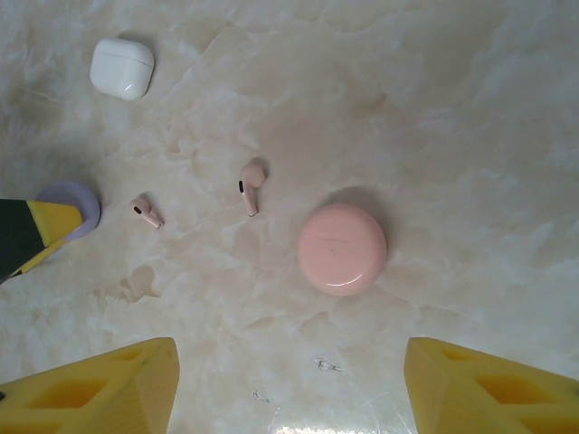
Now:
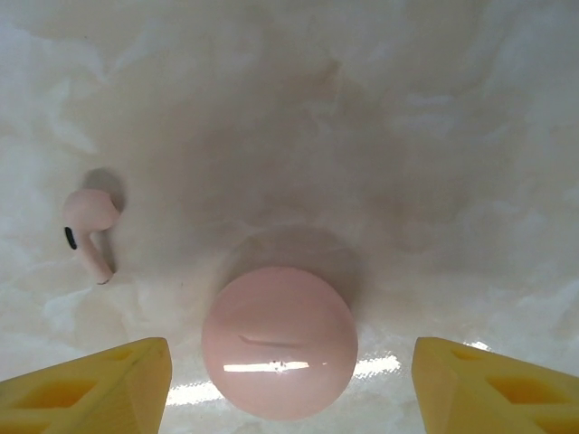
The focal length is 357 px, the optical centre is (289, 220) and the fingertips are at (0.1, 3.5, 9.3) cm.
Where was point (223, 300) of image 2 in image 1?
[310, 221]
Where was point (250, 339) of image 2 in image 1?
[321, 237]
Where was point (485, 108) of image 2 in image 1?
[475, 113]
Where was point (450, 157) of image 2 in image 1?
[452, 143]
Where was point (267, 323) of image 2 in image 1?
[331, 228]
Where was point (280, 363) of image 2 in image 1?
[336, 250]
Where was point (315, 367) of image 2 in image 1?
[356, 254]
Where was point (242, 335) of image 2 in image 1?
[317, 235]
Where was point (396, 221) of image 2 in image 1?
[418, 182]
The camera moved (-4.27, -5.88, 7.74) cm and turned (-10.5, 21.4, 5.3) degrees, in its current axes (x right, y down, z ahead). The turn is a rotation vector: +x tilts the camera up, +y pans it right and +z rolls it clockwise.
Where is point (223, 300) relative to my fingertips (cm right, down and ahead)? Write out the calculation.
In image 1: (310, 221)
Lens distortion: small
Without the rotation = (310, 221) rotated by (10.5, -21.4, -5.3) degrees = (169, 157)
Shift in y = 157 − 300 = -143 px
Pixels from centre = 157 − 220 = -63 px
Depth = (focal length × move down − pixels from centre × move ahead) / shift = (357 × (-5.88) − (-63) × 7.74) / (-143) = (-2099.16 − (-487.62)) / (-143) = -1611.54 / (-143) = 11.3 cm
Right of the camera = (x − centre x) × depth / focal length = (223 − 289) × 11.3 / 357 = -2.1 cm
Down from the camera = (y − centre y) × depth / focal length = (300 − 220) × 11.3 / 357 = 2.5 cm
From the fingertips = (right, down, depth) − fingertips = (-2.1, 2.5, 11.3) − (0.1, 3.5, 9.3) = (-2.2, -1.0, 2.0) cm
Would the fingertips close on that exact spot? no
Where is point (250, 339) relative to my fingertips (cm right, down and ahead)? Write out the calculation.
In image 1: (321, 237)
Lens distortion: small
Without the rotation = (321, 237) rotated by (10.5, -21.4, -5.3) degrees = (183, 173)
Shift in y = 173 − 339 = -166 px
Pixels from centre = 173 − 220 = -47 px
Depth = (focal length × move down − pixels from centre × move ahead) / shift = (357 × (-5.88) − (-47) × 7.74) / (-166) = (-2099.16 − (-363.78)) / (-166) = -1735.38 / (-166) = 10.5 cm
Right of the camera = (x − centre x) × depth / focal length = (250 − 289) × 10.5 / 357 = -1.1 cm
Down from the camera = (y − centre y) × depth / focal length = (339 − 220) × 10.5 / 357 = 3.5 cm
From the fingertips = (right, down, depth) − fingertips = (-1.1, 3.5, 10.5) − (0.1, 3.5, 9.3) = (-1.2, 0.0, 1.2) cm
Would the fingertips close on that exact spot? maybe
